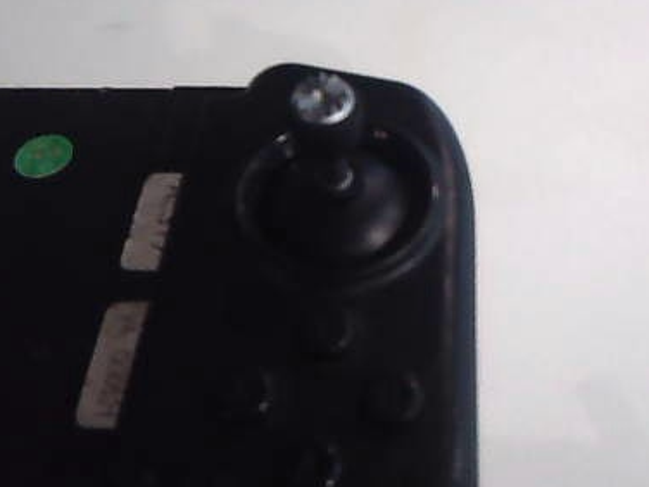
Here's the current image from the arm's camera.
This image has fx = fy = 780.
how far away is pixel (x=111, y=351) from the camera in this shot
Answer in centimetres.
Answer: approx. 11.2 cm
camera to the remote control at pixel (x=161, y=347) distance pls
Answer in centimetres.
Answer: approx. 10.3 cm
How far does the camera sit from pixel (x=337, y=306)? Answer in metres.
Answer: approx. 0.100 m
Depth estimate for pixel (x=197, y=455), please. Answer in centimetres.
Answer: approx. 9.3 cm
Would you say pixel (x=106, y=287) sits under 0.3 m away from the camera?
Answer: yes
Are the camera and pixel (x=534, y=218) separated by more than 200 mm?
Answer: no
